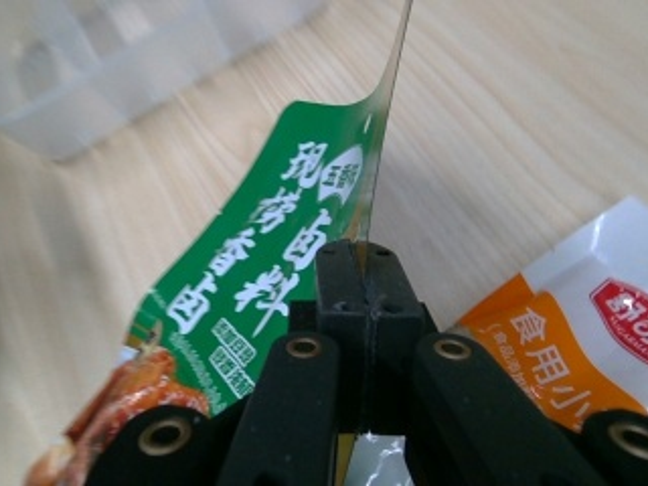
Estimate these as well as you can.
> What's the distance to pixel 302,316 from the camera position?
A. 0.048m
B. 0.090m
B
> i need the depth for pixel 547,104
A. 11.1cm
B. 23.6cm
B
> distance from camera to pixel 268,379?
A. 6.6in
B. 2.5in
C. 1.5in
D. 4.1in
B
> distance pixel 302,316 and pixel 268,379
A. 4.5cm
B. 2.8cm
B
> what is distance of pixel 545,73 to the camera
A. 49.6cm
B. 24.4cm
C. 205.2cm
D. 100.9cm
B
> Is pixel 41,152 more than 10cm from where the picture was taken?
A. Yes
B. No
A
